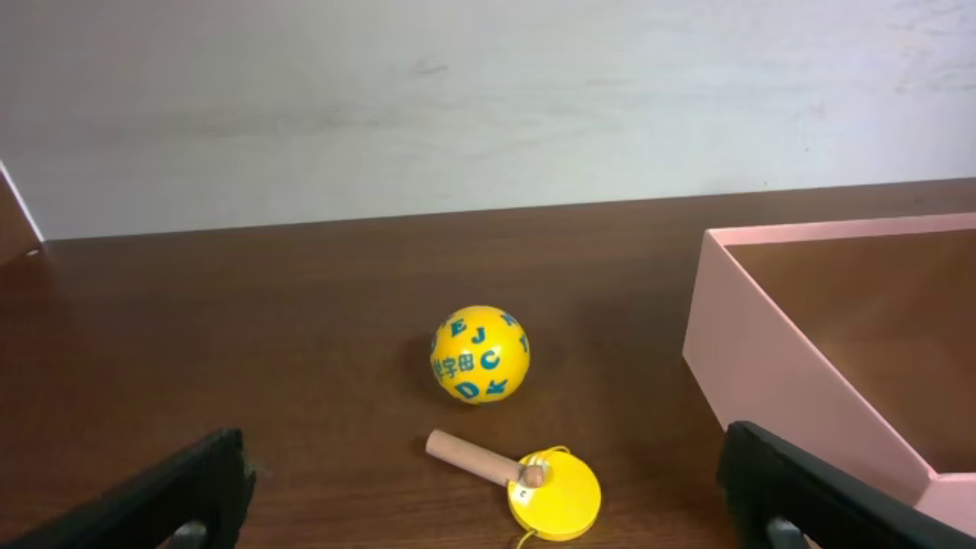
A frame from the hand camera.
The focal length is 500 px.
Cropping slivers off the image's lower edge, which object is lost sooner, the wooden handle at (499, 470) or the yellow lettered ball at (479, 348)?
the wooden handle

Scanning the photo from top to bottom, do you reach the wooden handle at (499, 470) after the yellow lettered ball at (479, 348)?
yes

